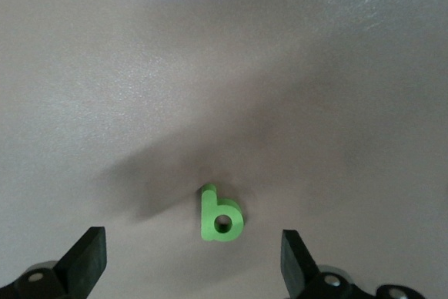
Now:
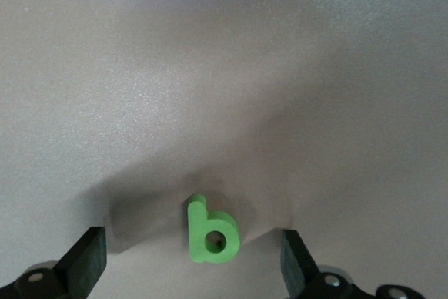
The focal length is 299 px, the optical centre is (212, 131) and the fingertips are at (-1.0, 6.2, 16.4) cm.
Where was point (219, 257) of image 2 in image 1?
[226, 236]
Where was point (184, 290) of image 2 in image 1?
[194, 264]
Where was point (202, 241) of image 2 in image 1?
[212, 223]
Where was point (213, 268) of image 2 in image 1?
[220, 245]
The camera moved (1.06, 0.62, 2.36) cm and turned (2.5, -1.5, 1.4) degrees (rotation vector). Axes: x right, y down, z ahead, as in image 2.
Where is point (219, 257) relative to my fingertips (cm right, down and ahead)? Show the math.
In image 1: (226, 236)
Lens distortion: small
Without the rotation = (226, 236) rotated by (-2.5, 1.5, -1.4) degrees = (237, 251)
Parallax in x = 237 - 219 = 18 px
Pixels from centre = 237 - 212 = 25 px
Depth = (focal length × move right - pixels from centre × move ahead) / parallax = (299 × 1.06 - 25 × 2.36) / 18 = (316.94 - 59) / 18 = 257.94 / 18 = 14.3 cm
Right of the camera = (x - centre x) × depth / focal length = (219 - 212) × 14.3 / 299 = 0.3 cm
Down from the camera = (y - centre y) × depth / focal length = (257 - 131) × 14.3 / 299 = 6.0 cm
From the fingertips = (right, down, depth) - fingertips = (0.3, 6.0, 14.3) - (-1.0, 6.2, 16.4) = (1.3, -0.2, -2.1) cm
Between the fingers? yes
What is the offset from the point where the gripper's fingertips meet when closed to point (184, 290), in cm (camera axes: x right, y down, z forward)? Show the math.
In image 1: (194, 264)
Lens distortion: small
Without the rotation = (194, 264) rotated by (-2.5, 1.5, -1.4) degrees = (205, 280)
Parallax in x = 205 - 184 = 21 px
Pixels from centre = 205 - 212 = -7 px
Depth = (focal length × move right - pixels from centre × move ahead) / parallax = (299 × 1.06 - (-7) × 2.36) / 21 = (316.94 - (-16.52)) / 21 = 333.46 / 21 = 15.9 cm
Right of the camera = (x - centre x) × depth / focal length = (184 - 212) × 15.9 / 299 = -1.5 cm
Down from the camera = (y - centre y) × depth / focal length = (290 - 131) × 15.9 / 299 = 8.5 cm
From the fingertips = (right, down, depth) - fingertips = (-1.5, 8.5, 15.9) - (-1.0, 6.2, 16.4) = (-0.5, 2.3, -0.5) cm
Between the fingers? no
